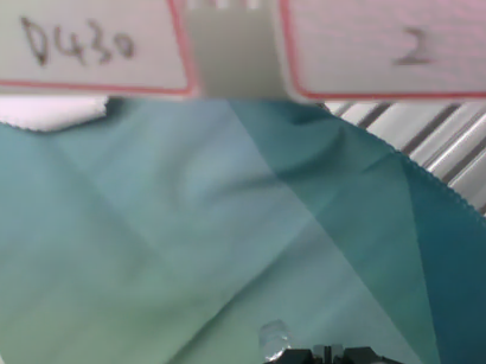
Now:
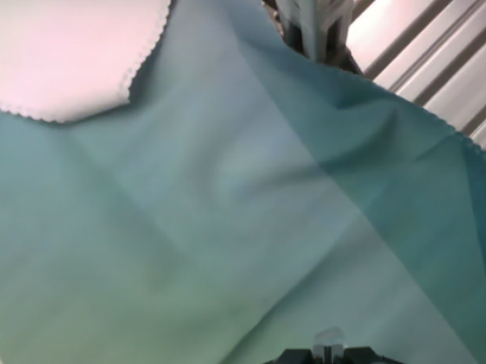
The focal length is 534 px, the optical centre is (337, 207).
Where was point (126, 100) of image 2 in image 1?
[102, 113]
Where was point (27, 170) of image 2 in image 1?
[15, 173]
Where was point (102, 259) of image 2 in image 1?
[81, 253]
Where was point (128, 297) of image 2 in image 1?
[104, 287]
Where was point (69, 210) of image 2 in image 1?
[52, 209]
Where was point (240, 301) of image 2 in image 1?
[203, 293]
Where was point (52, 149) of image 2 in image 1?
[37, 155]
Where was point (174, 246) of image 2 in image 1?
[145, 243]
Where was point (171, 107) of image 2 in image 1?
[143, 119]
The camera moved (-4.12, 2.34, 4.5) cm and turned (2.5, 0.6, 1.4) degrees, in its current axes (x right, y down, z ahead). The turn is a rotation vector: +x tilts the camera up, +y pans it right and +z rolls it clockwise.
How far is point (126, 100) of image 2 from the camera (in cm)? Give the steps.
Same point in image 1: (102, 113)
Lens distortion: small
Corrected for the turn = (102, 113) rotated by (-2.5, -0.6, -1.4) degrees = (95, 142)
Parallax in y = 142 - 100 = 42 px
Pixels from centre = 142 - 207 = -65 px
Depth = (focal length * move down - pixels from centre * move ahead) / parallax = (534 * 2.34 - (-65) * 4.5) / 42 = (1249.56 - (-292.5)) / 42 = 1542.06 / 42 = 36.7 cm
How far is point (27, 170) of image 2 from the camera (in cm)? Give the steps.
Same point in image 1: (15, 173)
Lens distortion: small
Corrected for the turn = (15, 173) rotated by (-2.5, -0.6, -1.4) degrees = (7, 204)
Parallax in y = 204 - 170 = 34 px
Pixels from centre = 204 - 207 = -3 px
Depth = (focal length * move down - pixels from centre * move ahead) / parallax = (534 * 2.34 - (-3) * 4.5) / 34 = (1249.56 - (-13.5)) / 34 = 1263.06 / 34 = 37.1 cm
